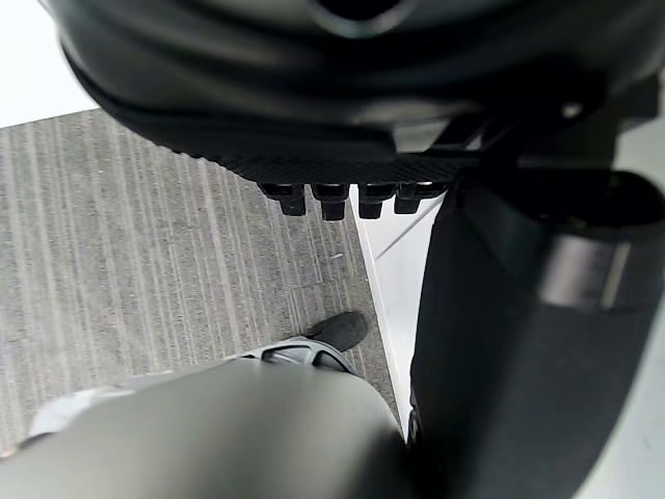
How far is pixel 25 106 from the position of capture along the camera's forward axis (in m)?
0.554

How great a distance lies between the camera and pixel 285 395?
74mm

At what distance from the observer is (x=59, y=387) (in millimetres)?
515

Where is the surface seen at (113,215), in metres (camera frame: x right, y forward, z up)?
(-0.415, 0.543, 0.091)

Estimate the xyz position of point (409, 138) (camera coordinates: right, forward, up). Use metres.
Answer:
(0.010, 0.053, 0.022)

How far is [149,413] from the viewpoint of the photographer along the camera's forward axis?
65 mm

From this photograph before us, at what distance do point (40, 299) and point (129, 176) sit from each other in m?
0.258

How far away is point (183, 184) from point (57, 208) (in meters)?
0.214

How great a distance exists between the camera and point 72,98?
56.0 cm

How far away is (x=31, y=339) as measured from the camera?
513 millimetres

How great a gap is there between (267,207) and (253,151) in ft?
1.781

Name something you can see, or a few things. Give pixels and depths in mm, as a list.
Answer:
- floor (155, 259): 545 mm

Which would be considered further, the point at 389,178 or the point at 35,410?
the point at 35,410

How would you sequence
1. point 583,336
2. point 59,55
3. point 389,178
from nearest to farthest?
1. point 583,336
2. point 389,178
3. point 59,55

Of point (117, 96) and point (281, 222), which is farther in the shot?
point (281, 222)

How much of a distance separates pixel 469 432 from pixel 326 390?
0.039m

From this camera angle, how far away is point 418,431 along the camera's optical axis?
6.7 cm

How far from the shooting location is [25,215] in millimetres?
526
